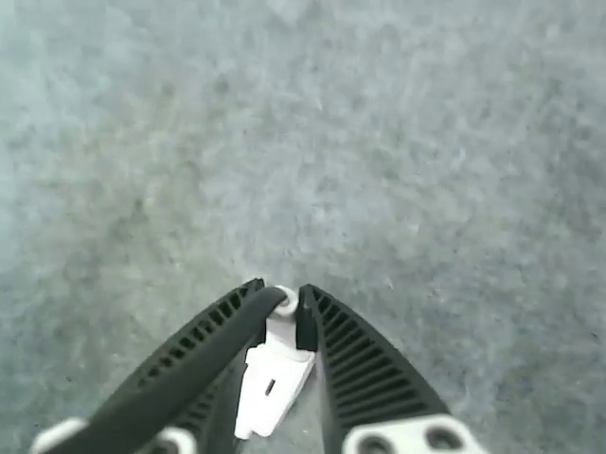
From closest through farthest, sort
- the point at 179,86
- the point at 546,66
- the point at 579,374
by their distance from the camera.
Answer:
the point at 579,374 → the point at 546,66 → the point at 179,86

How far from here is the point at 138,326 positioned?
0.200 m

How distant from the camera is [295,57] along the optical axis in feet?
0.719

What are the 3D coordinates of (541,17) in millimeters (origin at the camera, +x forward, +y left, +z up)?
(200, -113, 95)

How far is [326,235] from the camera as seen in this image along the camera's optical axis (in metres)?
0.194

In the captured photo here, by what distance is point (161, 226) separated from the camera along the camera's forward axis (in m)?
0.210

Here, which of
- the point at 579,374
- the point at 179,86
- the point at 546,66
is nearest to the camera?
the point at 579,374

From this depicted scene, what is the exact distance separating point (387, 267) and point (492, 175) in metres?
0.060

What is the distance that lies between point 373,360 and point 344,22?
0.181 meters

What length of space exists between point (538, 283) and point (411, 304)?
0.165 feet

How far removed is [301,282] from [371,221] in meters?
0.041

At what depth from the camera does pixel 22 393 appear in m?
0.202

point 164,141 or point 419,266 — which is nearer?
point 419,266

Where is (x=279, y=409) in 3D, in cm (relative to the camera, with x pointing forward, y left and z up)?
(16.5, 0.7, -7.1)

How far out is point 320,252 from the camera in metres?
0.192

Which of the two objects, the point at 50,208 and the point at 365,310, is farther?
the point at 50,208

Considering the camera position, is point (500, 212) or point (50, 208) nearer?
point (500, 212)

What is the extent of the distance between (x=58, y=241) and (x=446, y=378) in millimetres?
194

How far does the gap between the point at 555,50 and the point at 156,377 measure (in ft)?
0.693

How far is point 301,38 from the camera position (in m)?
0.221

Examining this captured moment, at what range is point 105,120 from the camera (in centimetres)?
23.2

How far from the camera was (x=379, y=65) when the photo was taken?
0.209m

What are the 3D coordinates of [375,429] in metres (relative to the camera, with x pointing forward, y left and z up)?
(0.075, -0.013, -0.036)
